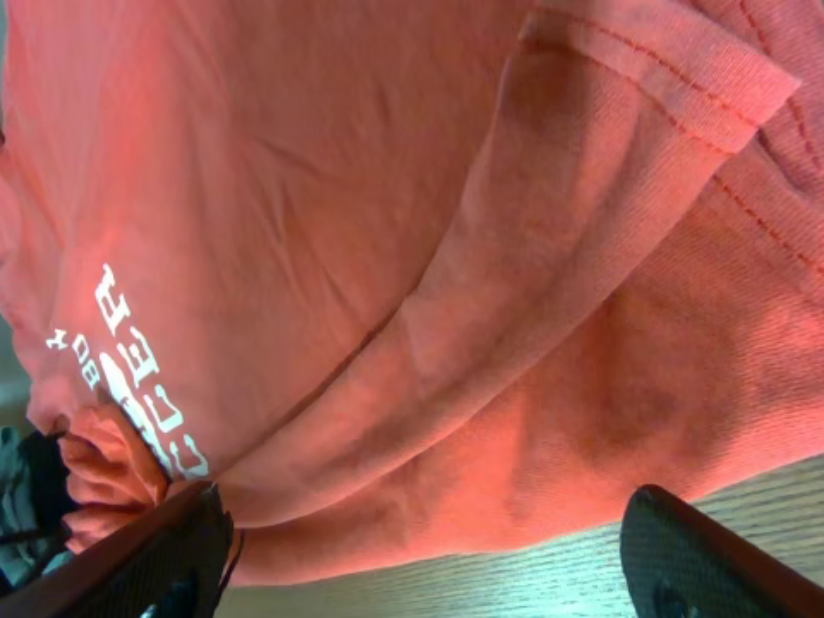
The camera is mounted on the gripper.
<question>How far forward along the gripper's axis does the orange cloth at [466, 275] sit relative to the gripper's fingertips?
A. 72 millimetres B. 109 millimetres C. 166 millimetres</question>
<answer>A</answer>
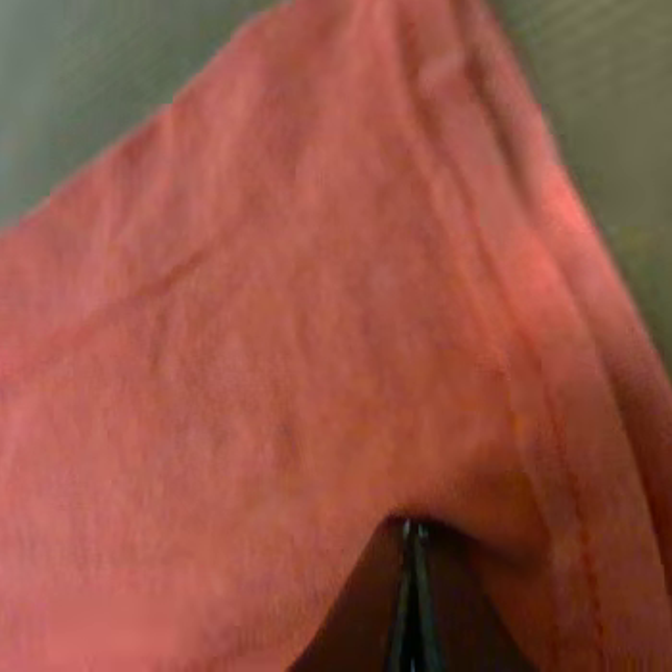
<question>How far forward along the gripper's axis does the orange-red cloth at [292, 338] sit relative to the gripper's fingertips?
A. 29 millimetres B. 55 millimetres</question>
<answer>A</answer>
